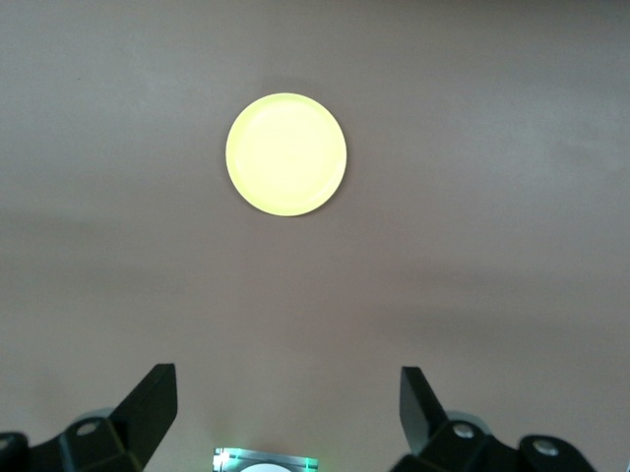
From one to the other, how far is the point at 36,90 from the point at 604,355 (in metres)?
1.036

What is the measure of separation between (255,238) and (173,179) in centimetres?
16.1

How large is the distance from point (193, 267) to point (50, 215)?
0.250 meters

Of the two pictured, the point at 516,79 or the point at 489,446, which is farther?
the point at 516,79

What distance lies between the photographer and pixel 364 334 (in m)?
0.658

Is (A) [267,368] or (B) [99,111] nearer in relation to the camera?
(B) [99,111]

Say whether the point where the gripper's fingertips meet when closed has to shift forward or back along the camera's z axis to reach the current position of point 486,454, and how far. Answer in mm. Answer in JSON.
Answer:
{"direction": "back", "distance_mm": 65}

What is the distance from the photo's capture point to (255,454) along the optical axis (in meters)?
0.709

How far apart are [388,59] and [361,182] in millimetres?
188

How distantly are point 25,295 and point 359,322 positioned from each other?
0.582m

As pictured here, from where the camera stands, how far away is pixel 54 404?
2.282ft

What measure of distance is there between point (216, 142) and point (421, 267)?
15.38 inches

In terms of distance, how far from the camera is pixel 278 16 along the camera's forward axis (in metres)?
0.562

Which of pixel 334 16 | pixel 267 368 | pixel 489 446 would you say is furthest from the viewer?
pixel 267 368

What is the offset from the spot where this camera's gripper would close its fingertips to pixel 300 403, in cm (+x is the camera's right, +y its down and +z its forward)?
(-2.0, 24.1, 52.2)

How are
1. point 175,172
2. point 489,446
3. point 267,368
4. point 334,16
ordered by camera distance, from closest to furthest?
point 489,446, point 334,16, point 175,172, point 267,368

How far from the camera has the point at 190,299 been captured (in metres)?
0.651

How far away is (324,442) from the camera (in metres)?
0.701

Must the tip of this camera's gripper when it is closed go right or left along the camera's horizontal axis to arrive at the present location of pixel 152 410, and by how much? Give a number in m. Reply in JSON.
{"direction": "left", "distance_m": 0.045}

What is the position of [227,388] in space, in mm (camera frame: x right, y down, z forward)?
(-161, 273, 683)

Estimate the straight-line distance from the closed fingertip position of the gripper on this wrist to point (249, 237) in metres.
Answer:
0.479

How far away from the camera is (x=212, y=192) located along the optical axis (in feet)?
2.019

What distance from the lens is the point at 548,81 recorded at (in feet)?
1.880

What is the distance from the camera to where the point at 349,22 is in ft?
1.842

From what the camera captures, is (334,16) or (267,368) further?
(267,368)

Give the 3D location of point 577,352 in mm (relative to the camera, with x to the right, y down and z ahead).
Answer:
(452, 200, 656)

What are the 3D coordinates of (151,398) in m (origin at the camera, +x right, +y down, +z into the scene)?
(-0.056, 0.054, 0.126)
